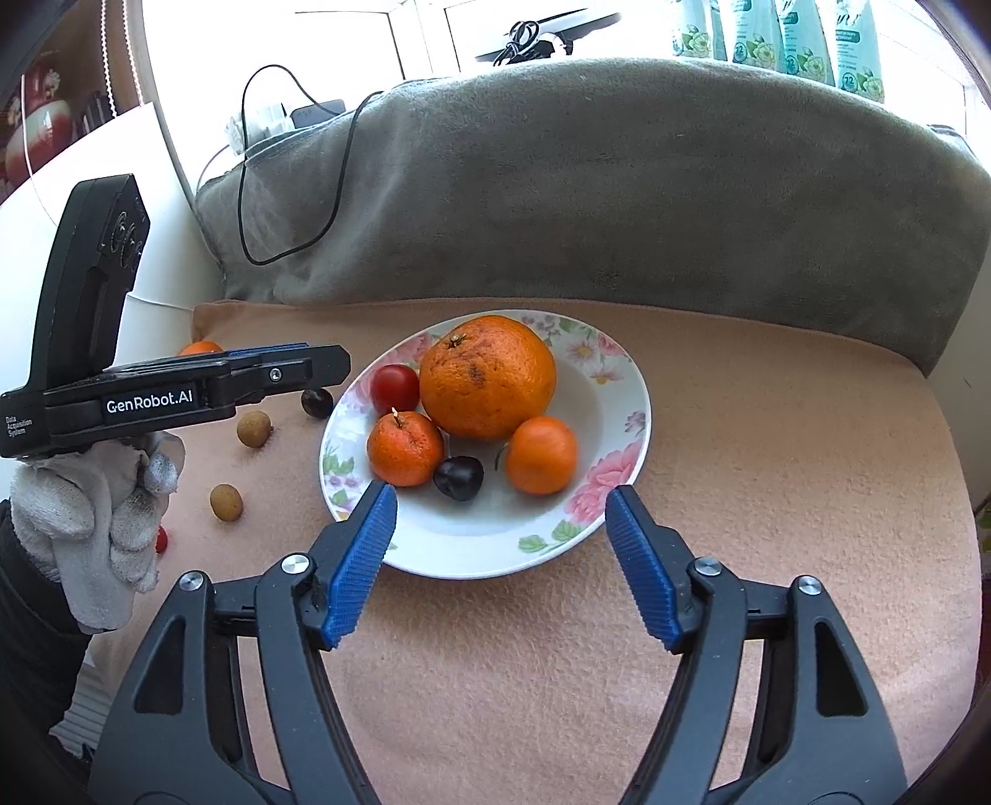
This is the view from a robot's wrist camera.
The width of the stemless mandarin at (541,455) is 3.3 cm.
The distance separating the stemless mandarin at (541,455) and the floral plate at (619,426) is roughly 4.5 cm.
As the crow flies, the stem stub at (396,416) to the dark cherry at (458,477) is 4.4 cm.
